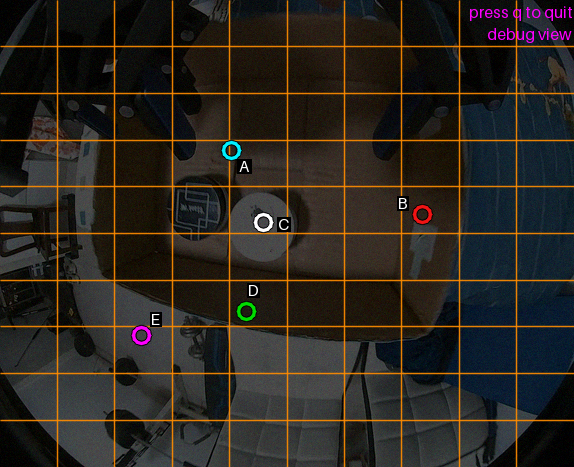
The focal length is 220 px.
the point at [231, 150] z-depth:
263 millimeters.
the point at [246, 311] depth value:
177 millimeters.
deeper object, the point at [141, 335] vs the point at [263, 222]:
The point at [141, 335].
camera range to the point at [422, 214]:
188 millimeters.
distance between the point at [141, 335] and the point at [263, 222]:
1705 millimeters.
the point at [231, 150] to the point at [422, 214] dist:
233 millimeters.
